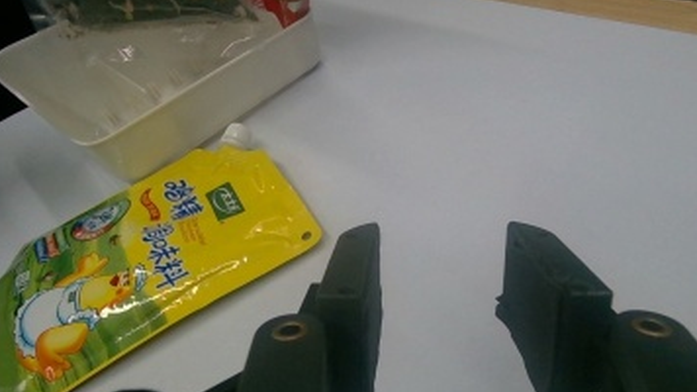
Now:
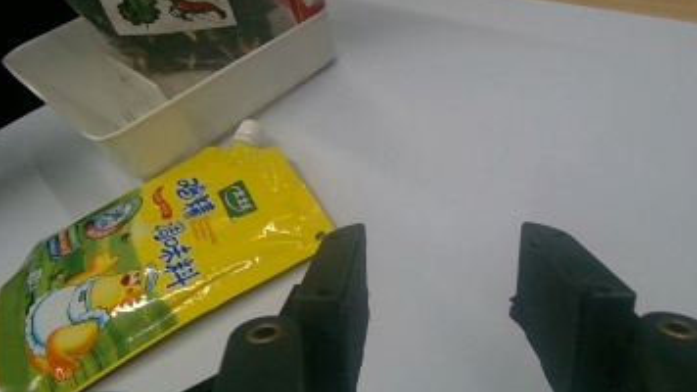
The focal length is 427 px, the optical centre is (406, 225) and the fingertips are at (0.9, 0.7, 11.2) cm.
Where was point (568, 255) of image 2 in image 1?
[549, 255]
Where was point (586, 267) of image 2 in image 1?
[566, 266]
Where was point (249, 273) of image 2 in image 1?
[237, 273]
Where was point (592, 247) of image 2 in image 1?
[573, 246]
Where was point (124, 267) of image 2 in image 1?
[113, 268]
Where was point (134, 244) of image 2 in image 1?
[122, 245]
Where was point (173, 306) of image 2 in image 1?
[162, 306]
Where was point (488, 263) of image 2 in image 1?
[473, 263]
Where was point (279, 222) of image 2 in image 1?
[266, 223]
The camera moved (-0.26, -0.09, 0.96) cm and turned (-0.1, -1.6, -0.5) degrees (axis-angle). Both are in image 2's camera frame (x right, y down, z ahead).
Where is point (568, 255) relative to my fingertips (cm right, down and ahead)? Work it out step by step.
Same point in image 1: (549, 255)
Lens distortion: small
Corrected for the turn = (549, 255) rotated by (0.1, 1.6, 0.5) degrees = (562, 256)
Shift in x = 562 - 568 = -6 px, too small to triangulate
Estimated depth: about 8.2 cm
Right of the camera = (x - centre x) * depth / focal length = (568 - 406) * 8.2 / 427 = 3.1 cm
Down from the camera = (y - centre y) * depth / focal length = (255 - 225) * 8.2 / 427 = 0.6 cm
From the fingertips = (right, down, depth) - fingertips = (3.1, 0.6, 8.2) - (0.9, 0.7, 11.2) = (2.2, -0.1, -3.0) cm
Would the fingertips close on that exact spot? maybe
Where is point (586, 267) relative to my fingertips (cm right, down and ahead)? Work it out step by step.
Same point in image 1: (566, 266)
Lens distortion: small
Corrected for the turn = (566, 266) rotated by (0.1, 1.6, 0.5) degrees = (579, 267)
Shift in x = 579 - 586 = -7 px, too small to triangulate
Estimated depth: about 7.7 cm
Right of the camera = (x - centre x) * depth / focal length = (586 - 406) * 7.7 / 427 = 3.2 cm
Down from the camera = (y - centre y) * depth / focal length = (267 - 225) * 7.7 / 427 = 0.8 cm
From the fingertips = (right, down, depth) - fingertips = (3.2, 0.8, 7.7) - (0.9, 0.7, 11.2) = (2.3, 0.1, -3.5) cm
Would the fingertips close on that exact spot? maybe
